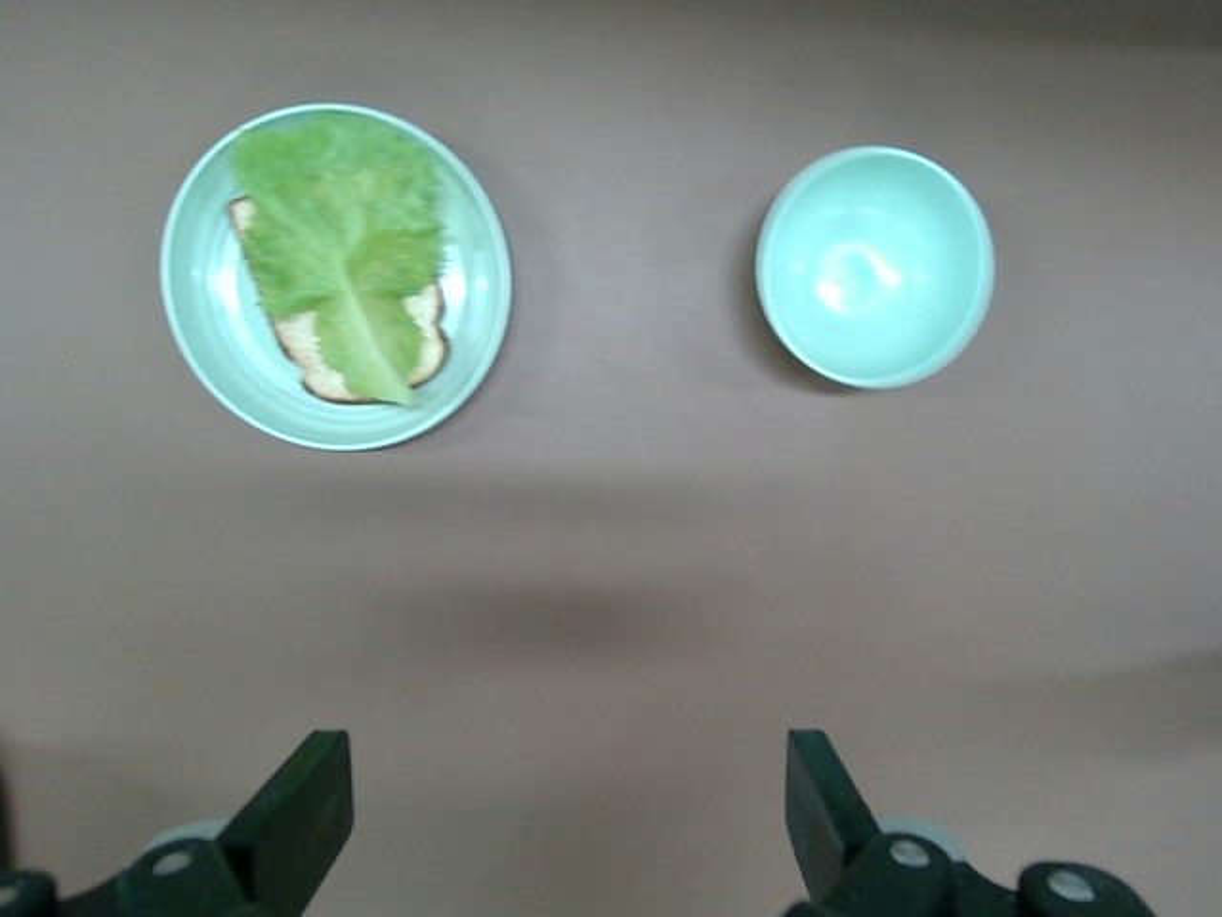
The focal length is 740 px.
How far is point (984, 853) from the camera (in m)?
0.536
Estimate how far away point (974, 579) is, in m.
0.508
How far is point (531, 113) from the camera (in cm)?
45.1
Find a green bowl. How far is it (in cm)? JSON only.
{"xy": [875, 268], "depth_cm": 46.2}
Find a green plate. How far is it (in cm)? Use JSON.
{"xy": [193, 230], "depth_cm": 42.9}
